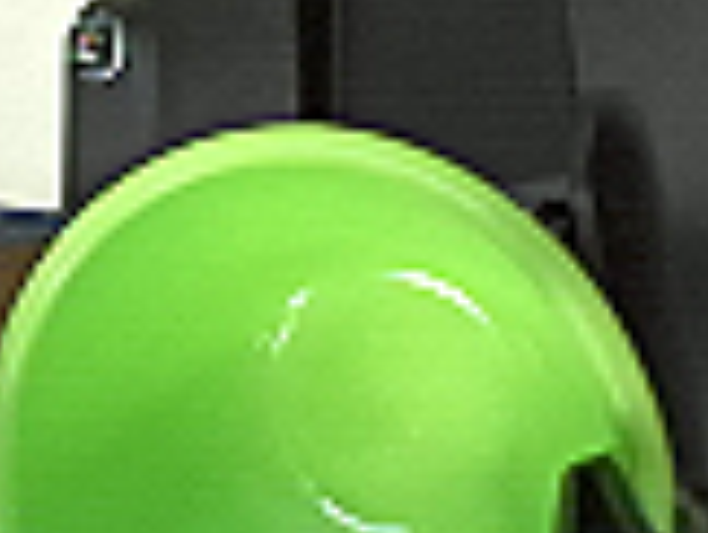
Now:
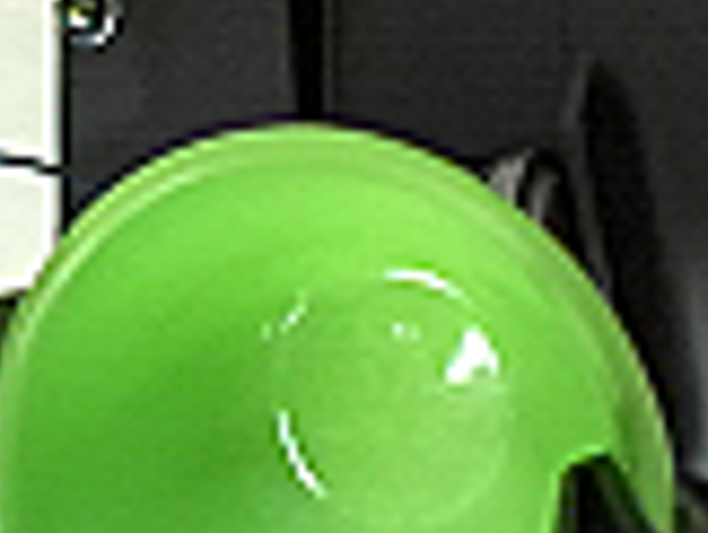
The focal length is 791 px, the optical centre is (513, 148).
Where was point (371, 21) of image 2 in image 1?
[379, 58]
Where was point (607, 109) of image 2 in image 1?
[614, 154]
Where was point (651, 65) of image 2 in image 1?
[658, 111]
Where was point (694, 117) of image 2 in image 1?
[702, 164]
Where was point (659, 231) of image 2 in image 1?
[666, 278]
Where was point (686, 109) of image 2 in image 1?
[693, 155]
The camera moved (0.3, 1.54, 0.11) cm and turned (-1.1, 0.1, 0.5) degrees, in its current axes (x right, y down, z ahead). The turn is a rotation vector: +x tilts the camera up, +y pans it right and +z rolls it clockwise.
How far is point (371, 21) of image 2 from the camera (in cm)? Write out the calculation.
Match in image 1: (379, 58)
Lens distortion: small
Corrected for the turn = (379, 58) rotated by (1.1, -0.1, -0.5) degrees = (376, 44)
Shift in y = 44 − 21 = 23 px
Pixels from centre = 44 − 148 = -104 px
Depth = (focal length × move down − pixels from centre × move ahead) / shift = (791 × 1.54 − (-104) × 0.11) / 23 = (1218.14 − (-11.44)) / 23 = 1229.58 / 23 = 53.5 cm
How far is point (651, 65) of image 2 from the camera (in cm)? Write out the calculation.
Match in image 1: (658, 111)
Lens distortion: small
Corrected for the turn = (658, 111) rotated by (1.1, -0.1, -0.5) degrees = (656, 95)
Shift in y = 95 − 65 = 30 px
Pixels from centre = 95 − 148 = -53 px
Depth = (focal length × move down − pixels from centre × move ahead) / shift = (791 × 1.54 − (-53) × 0.11) / 30 = (1218.14 − (-5.83)) / 30 = 1223.97 / 30 = 40.8 cm
